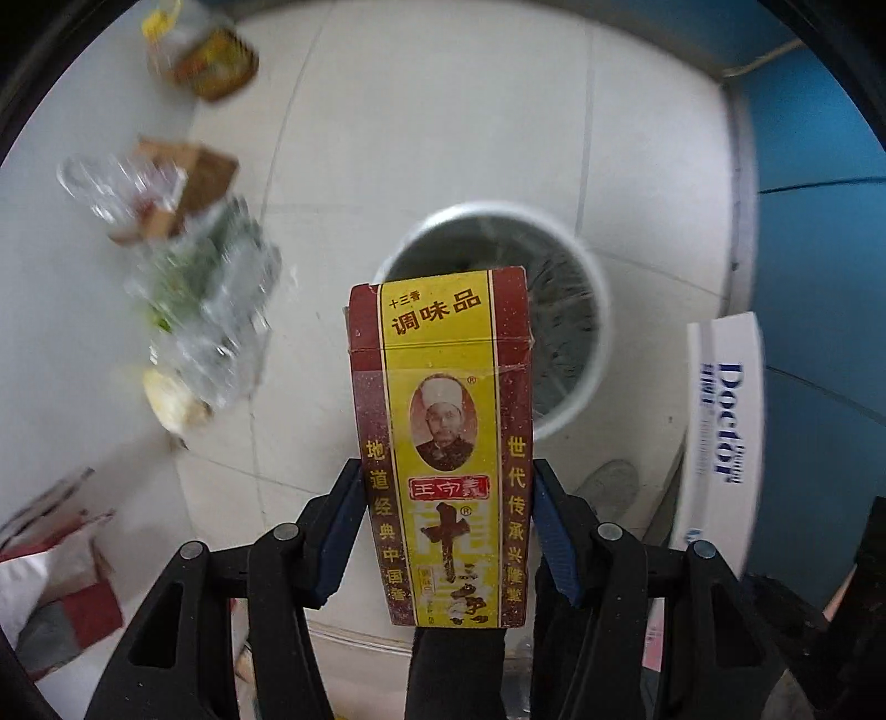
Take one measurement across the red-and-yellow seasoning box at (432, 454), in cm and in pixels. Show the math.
Physical size ≈ 5.6 cm
Edges: (363, 461), (531, 445)
Size in pixels = √((531 - 363)² + (461 - 445)²) = 169 px
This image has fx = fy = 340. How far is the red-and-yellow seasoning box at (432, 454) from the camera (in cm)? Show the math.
Depth = focal length × physical size / size in pixels = 340 × 5.6 / 169 = 11.3 cm
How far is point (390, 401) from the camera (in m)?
0.109
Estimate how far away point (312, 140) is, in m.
0.489
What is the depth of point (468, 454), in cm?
10.6
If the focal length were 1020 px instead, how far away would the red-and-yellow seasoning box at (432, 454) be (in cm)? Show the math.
Depth = focal length × physical size / size in pixels = 1020 × 5.6 / 169 = 33.8 cm
